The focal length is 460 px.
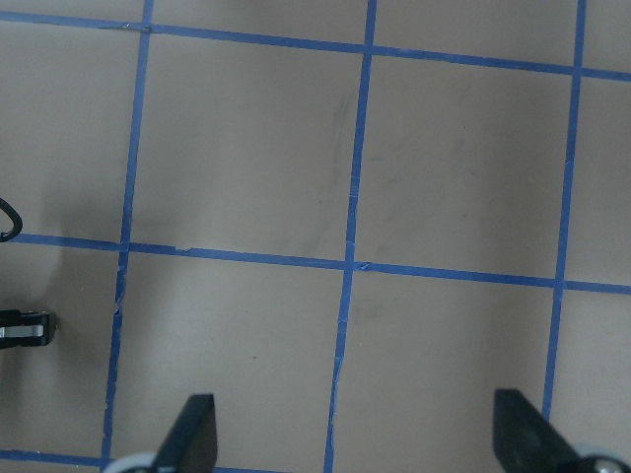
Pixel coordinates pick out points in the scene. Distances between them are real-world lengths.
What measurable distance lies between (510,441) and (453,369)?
0.392 meters

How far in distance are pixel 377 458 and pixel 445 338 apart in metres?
0.152

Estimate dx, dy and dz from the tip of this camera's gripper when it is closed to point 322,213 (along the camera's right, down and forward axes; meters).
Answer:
(-0.006, -0.085, 0.337)

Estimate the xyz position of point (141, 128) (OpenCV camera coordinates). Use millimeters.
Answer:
(-188, -117, 490)

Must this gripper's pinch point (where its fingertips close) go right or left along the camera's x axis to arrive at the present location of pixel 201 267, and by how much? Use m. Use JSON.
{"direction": "left", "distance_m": 0.137}

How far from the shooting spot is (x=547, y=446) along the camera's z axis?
11.2 centimetres

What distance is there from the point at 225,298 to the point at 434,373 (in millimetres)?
243

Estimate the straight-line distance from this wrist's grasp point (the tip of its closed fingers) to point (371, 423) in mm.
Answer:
375

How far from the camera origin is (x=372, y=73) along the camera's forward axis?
0.496 metres

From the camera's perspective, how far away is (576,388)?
50.9cm

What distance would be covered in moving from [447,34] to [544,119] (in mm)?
142

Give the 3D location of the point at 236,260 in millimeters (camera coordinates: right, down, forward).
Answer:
(-87, 24, 495)

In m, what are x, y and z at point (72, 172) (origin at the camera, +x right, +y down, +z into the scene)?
(-0.261, -0.070, 0.489)

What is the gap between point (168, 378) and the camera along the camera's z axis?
0.495 metres

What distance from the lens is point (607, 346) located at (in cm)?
50.9

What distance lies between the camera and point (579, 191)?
50.5 centimetres

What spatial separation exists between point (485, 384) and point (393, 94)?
33.5 centimetres

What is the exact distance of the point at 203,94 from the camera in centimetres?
49.1

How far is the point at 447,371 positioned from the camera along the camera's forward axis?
1.654 ft

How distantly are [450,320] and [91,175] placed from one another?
0.419 m

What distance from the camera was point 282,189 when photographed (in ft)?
1.626

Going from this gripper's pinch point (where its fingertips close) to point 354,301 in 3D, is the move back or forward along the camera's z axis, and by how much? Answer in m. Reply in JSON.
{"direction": "forward", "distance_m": 0.339}
